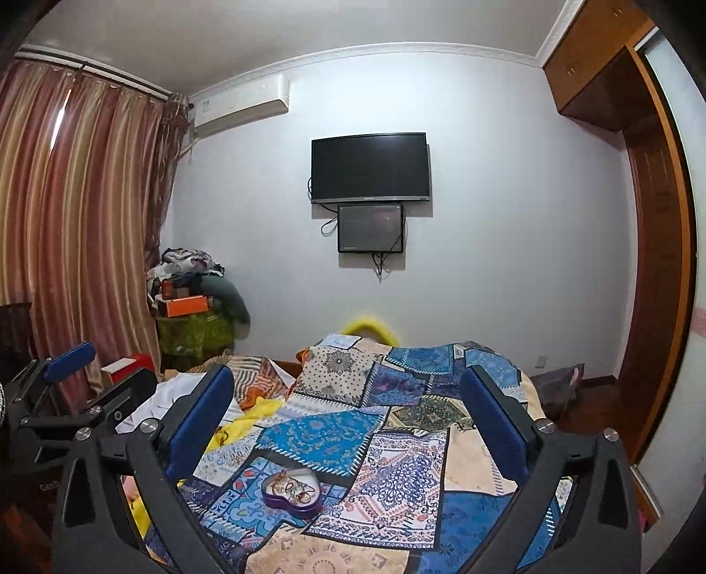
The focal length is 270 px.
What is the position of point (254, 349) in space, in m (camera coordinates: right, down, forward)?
(-0.682, 0.441, 1.980)

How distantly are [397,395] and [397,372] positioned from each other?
0.087 m

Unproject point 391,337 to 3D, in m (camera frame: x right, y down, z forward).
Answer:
(0.308, 0.291, 1.720)

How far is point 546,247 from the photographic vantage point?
138.1 centimetres

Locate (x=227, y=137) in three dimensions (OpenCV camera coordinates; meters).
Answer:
(-0.935, -1.241, 1.801)

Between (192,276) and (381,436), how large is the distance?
1571 mm

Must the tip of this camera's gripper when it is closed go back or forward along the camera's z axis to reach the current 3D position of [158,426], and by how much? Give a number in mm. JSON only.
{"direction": "back", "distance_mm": 62}

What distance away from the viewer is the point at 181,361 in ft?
5.248

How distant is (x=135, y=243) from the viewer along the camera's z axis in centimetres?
154.0

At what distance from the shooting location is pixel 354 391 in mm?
807

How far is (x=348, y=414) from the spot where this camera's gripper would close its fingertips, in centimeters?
58.9

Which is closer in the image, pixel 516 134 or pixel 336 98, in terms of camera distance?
pixel 516 134

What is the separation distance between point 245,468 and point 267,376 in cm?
80.3

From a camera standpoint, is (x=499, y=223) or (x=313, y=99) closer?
(x=499, y=223)

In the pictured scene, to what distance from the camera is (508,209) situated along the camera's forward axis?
4.652ft

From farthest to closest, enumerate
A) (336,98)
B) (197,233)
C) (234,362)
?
1. (197,233)
2. (336,98)
3. (234,362)

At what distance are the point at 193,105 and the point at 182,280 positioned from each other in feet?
5.602

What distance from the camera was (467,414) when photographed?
0.614 meters

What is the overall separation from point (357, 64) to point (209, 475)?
7.633ft

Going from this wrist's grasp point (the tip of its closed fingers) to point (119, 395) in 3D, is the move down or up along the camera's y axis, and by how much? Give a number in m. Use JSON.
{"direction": "down", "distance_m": 0.018}

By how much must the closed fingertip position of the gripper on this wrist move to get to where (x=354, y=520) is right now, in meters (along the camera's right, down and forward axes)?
(0.014, 0.281, 0.152)

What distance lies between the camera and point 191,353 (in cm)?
155.5

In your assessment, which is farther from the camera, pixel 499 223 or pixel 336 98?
pixel 336 98

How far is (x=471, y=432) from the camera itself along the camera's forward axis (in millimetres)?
495

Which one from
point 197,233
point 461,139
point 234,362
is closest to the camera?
point 234,362

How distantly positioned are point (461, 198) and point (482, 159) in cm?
31.3

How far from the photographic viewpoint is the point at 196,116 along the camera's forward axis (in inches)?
66.61
